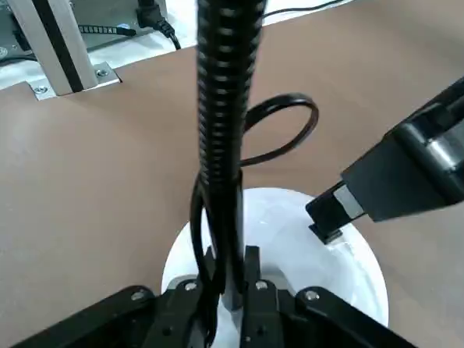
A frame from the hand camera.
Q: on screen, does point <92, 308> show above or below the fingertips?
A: below
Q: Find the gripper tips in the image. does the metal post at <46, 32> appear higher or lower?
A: higher
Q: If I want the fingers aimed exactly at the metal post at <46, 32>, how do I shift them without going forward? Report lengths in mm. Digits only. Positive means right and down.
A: (-172, -152)
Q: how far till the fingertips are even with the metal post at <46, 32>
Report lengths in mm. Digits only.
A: 122
